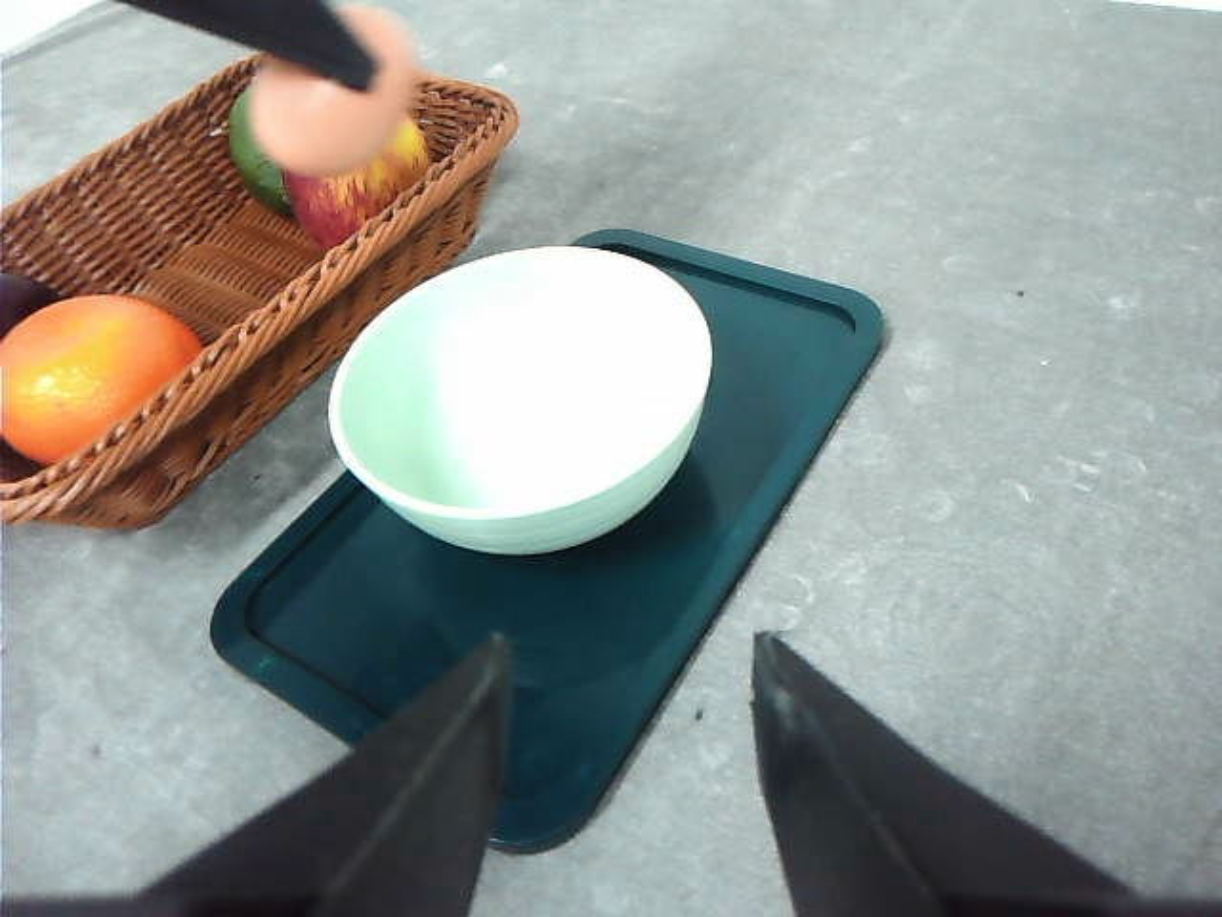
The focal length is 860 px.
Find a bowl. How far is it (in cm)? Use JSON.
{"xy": [516, 405], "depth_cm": 35.5}
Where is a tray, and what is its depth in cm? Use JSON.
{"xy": [358, 606], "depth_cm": 31.8}
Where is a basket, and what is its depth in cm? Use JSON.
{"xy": [155, 220], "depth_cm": 45.5}
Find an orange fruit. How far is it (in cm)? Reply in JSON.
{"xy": [86, 358], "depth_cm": 32.3}
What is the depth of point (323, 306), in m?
0.37
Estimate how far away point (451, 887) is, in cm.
9.5
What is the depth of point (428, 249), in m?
0.42
